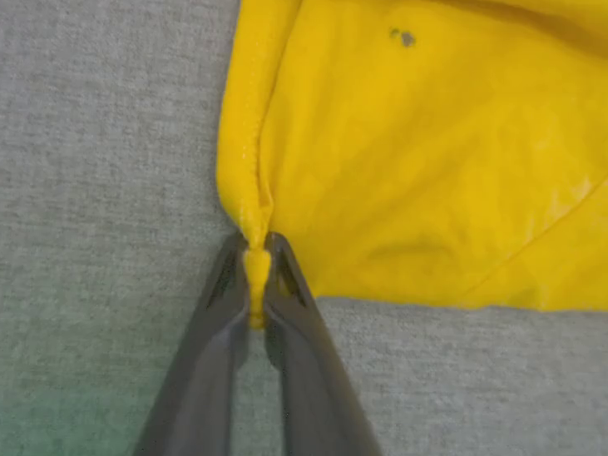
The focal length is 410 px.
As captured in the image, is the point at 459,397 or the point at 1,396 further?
the point at 459,397

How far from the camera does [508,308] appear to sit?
11.7 cm

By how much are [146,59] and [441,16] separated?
0.086 meters

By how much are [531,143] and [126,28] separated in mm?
113

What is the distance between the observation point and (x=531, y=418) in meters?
0.115

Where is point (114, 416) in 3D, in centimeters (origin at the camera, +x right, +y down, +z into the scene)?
(-4.3, 4.3, 8.8)

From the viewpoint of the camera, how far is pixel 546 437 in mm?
116

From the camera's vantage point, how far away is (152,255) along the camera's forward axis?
0.308ft

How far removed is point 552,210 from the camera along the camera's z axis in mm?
118

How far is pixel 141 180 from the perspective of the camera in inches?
3.76

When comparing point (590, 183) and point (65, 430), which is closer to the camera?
point (65, 430)

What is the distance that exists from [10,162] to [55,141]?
1.2 cm

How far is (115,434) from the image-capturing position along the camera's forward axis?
0.088m

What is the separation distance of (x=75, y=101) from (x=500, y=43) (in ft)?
0.395

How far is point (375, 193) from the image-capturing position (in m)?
0.108

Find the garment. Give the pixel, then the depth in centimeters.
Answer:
[460,141], 11.4 centimeters

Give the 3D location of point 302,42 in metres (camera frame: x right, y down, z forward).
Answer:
(-0.001, -0.052, 0.113)

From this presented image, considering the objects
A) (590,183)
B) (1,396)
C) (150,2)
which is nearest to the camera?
(1,396)
